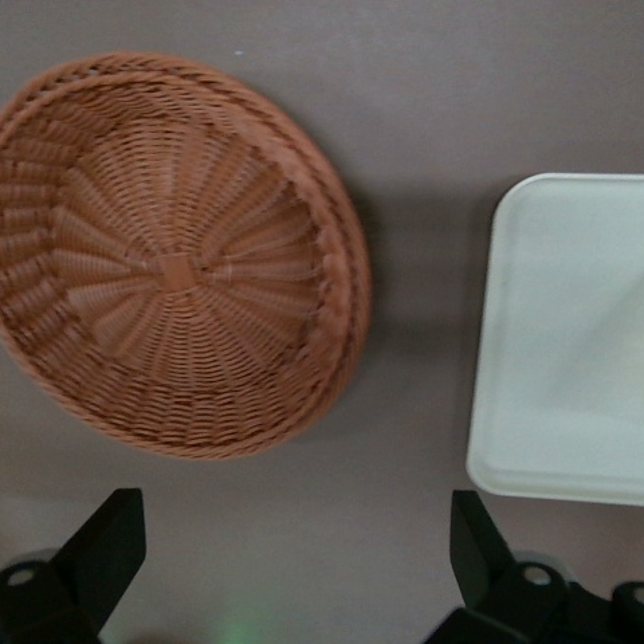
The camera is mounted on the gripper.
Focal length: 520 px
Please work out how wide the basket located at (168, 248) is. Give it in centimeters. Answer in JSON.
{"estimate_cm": 28.7}

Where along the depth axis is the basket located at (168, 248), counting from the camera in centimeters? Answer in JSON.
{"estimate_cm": 39.6}

